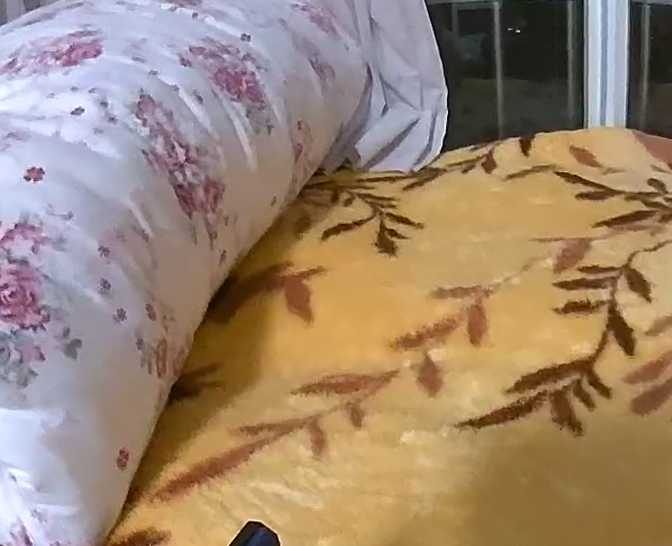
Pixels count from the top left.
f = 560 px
Locate the rolled floral quilt and estimate the distance from the camera (cm).
x=35, y=261, 23.3 centimeters

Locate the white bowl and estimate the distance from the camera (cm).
I can't see the white bowl here.

What's the distance to the bed at pixel x=583, y=516 from the camera position? Reply in plain English.
The distance between the lens and the bed at pixel x=583, y=516 is 20.8 centimeters.

